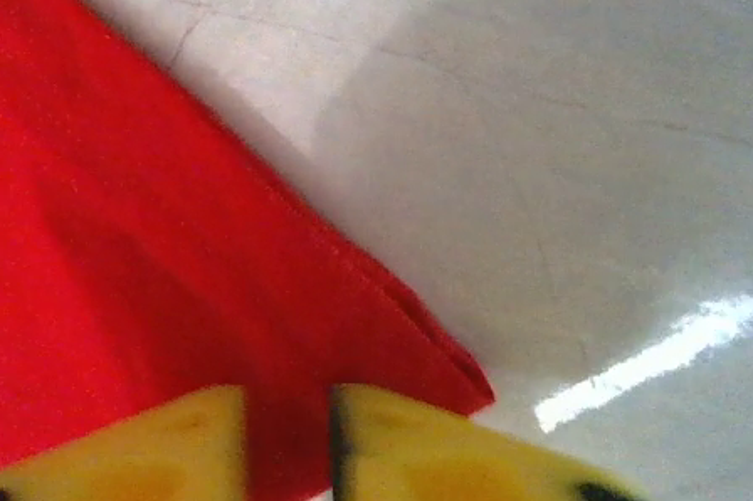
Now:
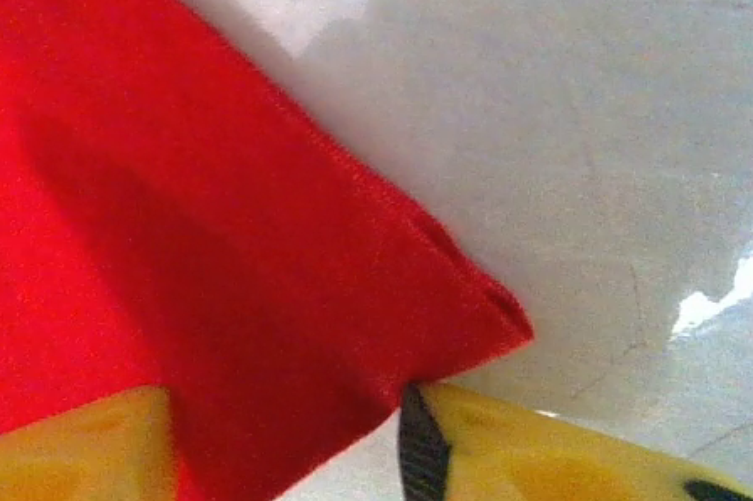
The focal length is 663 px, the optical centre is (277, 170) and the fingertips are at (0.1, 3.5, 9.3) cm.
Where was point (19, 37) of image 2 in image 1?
[37, 109]
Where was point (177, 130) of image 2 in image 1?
[175, 194]
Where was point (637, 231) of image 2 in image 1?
[580, 310]
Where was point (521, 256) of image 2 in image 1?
[482, 327]
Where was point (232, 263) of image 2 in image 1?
[226, 312]
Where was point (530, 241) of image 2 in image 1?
[489, 314]
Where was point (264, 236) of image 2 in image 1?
[254, 292]
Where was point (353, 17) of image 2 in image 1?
[329, 110]
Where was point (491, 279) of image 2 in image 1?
[455, 346]
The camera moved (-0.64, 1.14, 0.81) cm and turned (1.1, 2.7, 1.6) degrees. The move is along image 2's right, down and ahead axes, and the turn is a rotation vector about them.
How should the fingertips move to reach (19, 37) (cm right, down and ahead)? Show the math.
In image 1: (37, 109)
Lens distortion: small
With the camera's turn undone = (37, 109) rotated by (-1.1, -2.7, -1.6) degrees = (0, 128)
Parallax in y = 128 − 37 = 91 px
Pixels from centre = 128 − 170 = -42 px
Depth = (focal length × move down − pixels from centre × move ahead) / parallax = (663 × 1.14 − (-42) × 0.81) / 91 = (755.82 − (-34.02)) / 91 = 789.84 / 91 = 8.7 cm
Right of the camera = (x − centre x) × depth / focal length = (19 − 277) × 8.7 / 663 = -3.4 cm
Down from the camera = (y − centre y) × depth / focal length = (37 − 170) × 8.7 / 663 = -1.7 cm
From the fingertips = (right, down, depth) − fingertips = (-3.4, -1.7, 8.7) − (0.1, 3.5, 9.3) = (-3.5, -5.2, -0.6) cm
Between the fingers? no
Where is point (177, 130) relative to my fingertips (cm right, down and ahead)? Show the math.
In image 1: (175, 194)
Lens distortion: small
With the camera's turn undone = (175, 194) rotated by (-1.1, -2.7, -1.6) degrees = (144, 210)
Parallax in y = 210 − 130 = 80 px
Pixels from centre = 210 − 170 = 40 px
Depth = (focal length × move down − pixels from centre × move ahead) / parallax = (663 × 1.14 − 40 × 0.81) / 80 = (755.82 − 32.4) / 80 = 723.42 / 80 = 9.0 cm
Right of the camera = (x − centre x) × depth / focal length = (177 − 277) × 9.0 / 663 = -1.4 cm
Down from the camera = (y − centre y) × depth / focal length = (130 − 170) × 9.0 / 663 = -0.5 cm
From the fingertips = (right, down, depth) − fingertips = (-1.4, -0.5, 9.0) − (0.1, 3.5, 9.3) = (-1.5, -4.0, -0.3) cm
Between the fingers? no
